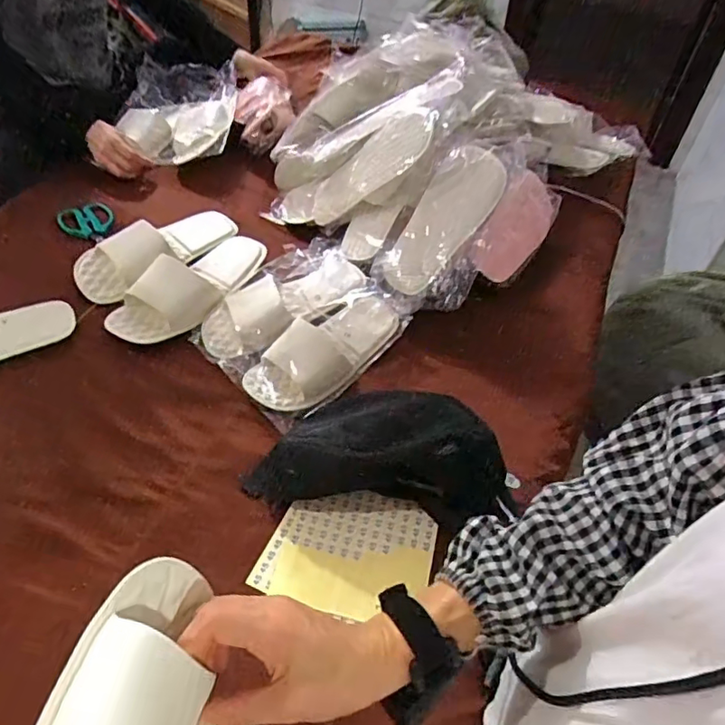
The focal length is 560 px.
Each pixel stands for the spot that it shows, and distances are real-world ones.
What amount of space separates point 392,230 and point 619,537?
0.593m

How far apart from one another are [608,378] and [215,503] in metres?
1.027

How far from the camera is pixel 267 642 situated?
0.325 metres

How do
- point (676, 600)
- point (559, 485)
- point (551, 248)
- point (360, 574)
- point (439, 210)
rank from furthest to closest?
point (551, 248)
point (439, 210)
point (360, 574)
point (559, 485)
point (676, 600)

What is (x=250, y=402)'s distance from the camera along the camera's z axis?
711 millimetres

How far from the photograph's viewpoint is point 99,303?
32.06 inches

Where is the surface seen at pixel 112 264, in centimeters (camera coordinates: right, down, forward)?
(-37.0, -14.5, 82.3)

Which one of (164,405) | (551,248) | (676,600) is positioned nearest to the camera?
(676,600)

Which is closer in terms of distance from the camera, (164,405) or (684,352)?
(164,405)

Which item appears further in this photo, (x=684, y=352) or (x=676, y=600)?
(x=684, y=352)

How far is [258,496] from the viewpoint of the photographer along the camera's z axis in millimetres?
631

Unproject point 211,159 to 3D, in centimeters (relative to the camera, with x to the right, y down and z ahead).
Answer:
(-27.4, -37.0, 101.4)

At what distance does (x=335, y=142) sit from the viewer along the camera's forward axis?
886 millimetres

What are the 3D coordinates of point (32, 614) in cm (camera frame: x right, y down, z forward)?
(-32.1, 24.5, 54.2)

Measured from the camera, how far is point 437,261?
2.561 feet

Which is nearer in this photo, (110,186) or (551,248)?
(551,248)

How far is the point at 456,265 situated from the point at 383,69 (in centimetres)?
44.4

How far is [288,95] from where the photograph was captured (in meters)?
1.164

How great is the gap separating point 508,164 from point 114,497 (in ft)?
2.250

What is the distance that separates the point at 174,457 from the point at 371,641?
38.9 centimetres

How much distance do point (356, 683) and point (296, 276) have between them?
23.30 inches

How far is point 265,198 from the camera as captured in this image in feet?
3.381

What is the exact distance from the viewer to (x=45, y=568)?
1.871 feet
